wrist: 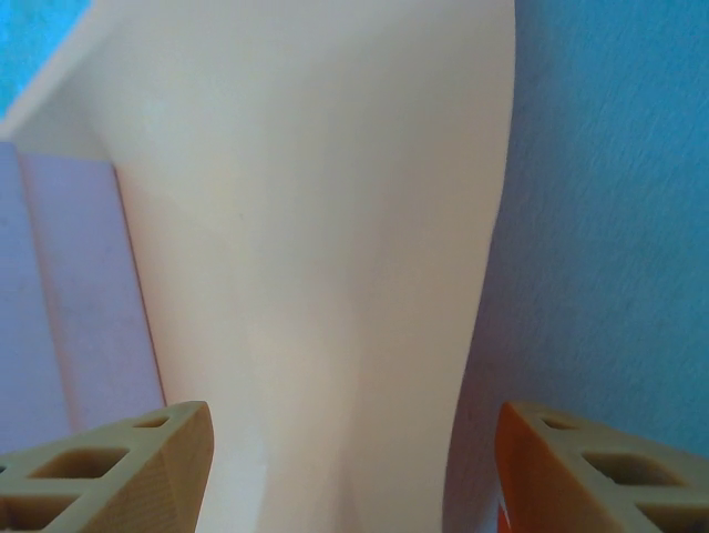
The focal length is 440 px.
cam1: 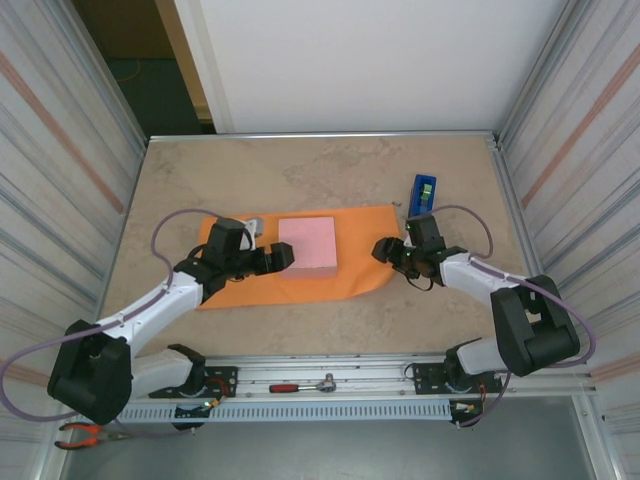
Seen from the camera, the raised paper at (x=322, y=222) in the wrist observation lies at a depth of 14 centimetres.
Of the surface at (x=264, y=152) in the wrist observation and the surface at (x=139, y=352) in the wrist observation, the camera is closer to the surface at (x=264, y=152) in the wrist observation.
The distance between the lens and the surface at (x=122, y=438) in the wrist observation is 7 centimetres.
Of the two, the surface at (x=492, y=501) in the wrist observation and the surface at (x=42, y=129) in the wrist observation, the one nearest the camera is the surface at (x=492, y=501) in the wrist observation.
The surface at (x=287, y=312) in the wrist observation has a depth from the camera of 15 centimetres.
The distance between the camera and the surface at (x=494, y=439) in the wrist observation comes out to 11 centimetres.
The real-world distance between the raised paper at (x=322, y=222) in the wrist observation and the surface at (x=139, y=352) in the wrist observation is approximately 11 centimetres.
